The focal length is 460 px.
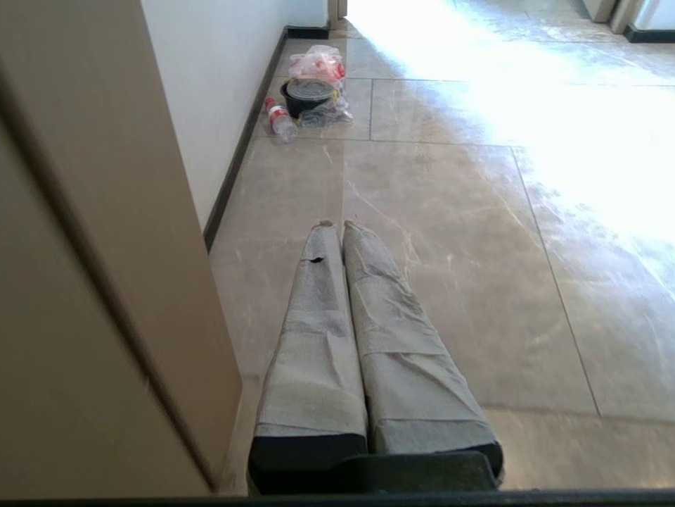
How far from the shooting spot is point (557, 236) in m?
1.107

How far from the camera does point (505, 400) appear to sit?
810mm

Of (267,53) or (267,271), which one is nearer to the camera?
(267,271)

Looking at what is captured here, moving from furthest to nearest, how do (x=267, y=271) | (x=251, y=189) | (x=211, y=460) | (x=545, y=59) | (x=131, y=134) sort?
(x=545, y=59) > (x=251, y=189) > (x=267, y=271) > (x=211, y=460) > (x=131, y=134)

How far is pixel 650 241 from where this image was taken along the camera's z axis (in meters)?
1.102

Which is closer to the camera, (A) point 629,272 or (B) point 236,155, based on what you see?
(A) point 629,272

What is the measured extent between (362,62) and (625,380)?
1.401 metres

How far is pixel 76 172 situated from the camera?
0.278m

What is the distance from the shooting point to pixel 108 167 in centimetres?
30.6

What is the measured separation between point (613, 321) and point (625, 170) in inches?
22.02

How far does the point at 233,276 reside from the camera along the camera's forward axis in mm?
995

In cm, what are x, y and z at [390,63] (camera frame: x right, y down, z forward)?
(19.8, -72.6, 178.0)

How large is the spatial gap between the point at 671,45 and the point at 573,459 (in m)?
1.850

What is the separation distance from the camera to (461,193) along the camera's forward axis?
1.218m

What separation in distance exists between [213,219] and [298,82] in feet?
2.093

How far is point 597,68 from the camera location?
1746 millimetres

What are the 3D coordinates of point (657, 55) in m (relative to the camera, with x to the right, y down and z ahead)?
(1.195, -0.739, 1.823)
